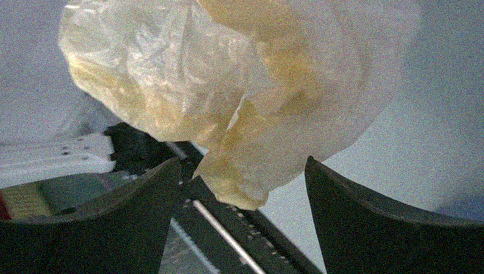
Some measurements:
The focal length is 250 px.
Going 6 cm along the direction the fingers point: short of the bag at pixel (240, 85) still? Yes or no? No.
